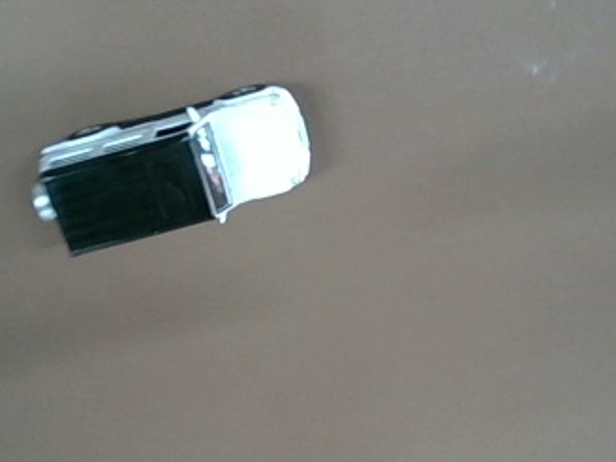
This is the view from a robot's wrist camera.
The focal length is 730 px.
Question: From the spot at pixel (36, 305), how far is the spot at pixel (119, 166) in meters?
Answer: About 0.117 metres.

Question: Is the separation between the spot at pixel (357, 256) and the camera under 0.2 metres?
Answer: Nope.

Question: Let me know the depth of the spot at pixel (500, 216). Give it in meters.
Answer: About 0.400 metres.

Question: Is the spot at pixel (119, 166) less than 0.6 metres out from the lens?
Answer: Yep.

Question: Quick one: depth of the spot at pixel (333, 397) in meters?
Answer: About 0.433 metres.

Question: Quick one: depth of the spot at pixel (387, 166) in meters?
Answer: About 0.383 metres.

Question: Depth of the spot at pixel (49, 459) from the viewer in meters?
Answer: About 0.429 metres.

